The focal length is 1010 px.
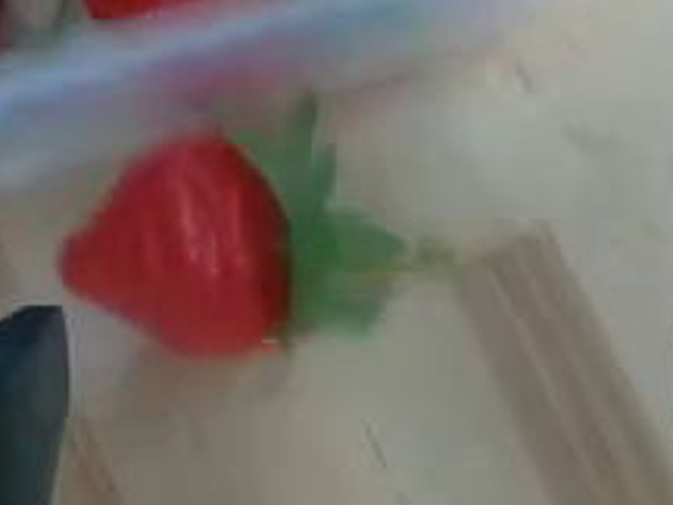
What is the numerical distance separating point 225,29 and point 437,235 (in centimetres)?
4.9

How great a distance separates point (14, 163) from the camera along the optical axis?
6.09 inches

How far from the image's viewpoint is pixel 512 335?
0.520 ft

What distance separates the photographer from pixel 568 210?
0.162 metres

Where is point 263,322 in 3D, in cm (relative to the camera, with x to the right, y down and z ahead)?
(-1.0, 0.9, 13.7)

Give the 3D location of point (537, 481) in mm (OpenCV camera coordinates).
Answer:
(30, 34, 156)

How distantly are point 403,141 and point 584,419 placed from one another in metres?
0.051

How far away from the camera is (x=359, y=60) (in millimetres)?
162

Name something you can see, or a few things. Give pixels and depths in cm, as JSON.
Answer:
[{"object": "strawberry", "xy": [204, 247], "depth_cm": 13.2}]

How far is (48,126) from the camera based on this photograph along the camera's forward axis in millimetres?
156

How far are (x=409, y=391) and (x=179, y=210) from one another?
0.047 m

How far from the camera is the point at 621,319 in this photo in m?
0.160

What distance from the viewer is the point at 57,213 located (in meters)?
0.154

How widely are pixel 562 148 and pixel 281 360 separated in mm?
56

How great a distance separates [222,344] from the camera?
137 mm
